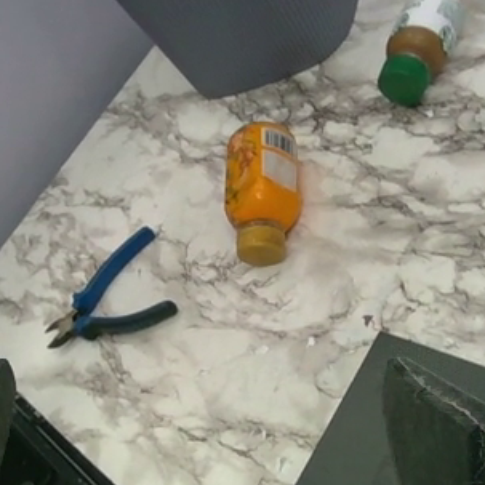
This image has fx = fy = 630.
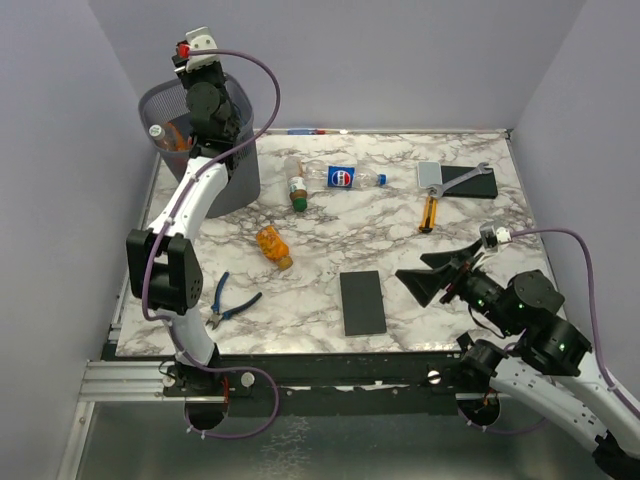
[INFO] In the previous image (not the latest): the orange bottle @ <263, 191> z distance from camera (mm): 511
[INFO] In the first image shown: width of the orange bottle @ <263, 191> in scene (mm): 66
